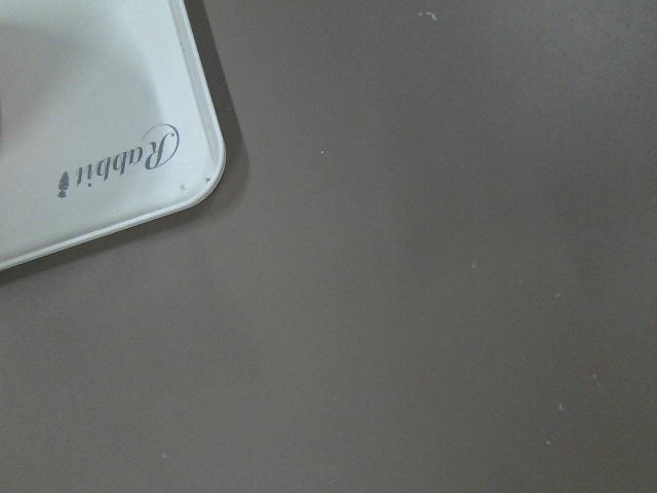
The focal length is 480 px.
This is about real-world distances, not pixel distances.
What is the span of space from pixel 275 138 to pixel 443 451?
20.8 cm

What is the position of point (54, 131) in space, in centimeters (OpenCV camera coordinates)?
(-18.2, -7.8, 31.6)

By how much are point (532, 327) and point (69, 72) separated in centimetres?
33.6

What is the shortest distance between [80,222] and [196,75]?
12.0 centimetres

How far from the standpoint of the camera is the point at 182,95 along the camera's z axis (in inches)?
12.15

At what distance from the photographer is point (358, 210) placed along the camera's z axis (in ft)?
0.940

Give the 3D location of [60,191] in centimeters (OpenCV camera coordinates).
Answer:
(-17.4, -3.7, 30.9)

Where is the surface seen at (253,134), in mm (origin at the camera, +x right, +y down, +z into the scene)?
(-48, -73, 303)

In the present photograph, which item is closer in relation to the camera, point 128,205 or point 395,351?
point 395,351

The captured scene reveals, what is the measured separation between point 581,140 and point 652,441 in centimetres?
16.7

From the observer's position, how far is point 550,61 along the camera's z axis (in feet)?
0.938

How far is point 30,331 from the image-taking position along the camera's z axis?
30.1 cm

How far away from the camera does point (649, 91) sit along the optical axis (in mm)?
276

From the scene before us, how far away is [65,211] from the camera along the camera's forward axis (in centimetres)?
30.6

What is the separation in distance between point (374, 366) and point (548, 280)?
10.9cm

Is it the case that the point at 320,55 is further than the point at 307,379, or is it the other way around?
the point at 320,55

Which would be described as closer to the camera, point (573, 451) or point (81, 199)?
point (573, 451)

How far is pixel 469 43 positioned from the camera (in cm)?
29.4

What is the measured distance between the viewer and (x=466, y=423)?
0.855 feet

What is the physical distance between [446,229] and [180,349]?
6.83 inches

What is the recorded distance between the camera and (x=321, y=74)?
30.3 centimetres
